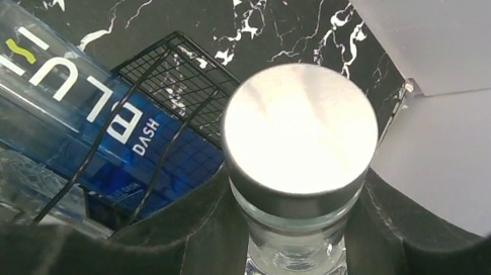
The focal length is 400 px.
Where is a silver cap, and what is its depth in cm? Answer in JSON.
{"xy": [300, 127], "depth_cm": 9.1}
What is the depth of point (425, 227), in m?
0.08
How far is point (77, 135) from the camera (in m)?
0.25
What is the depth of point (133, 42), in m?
0.36
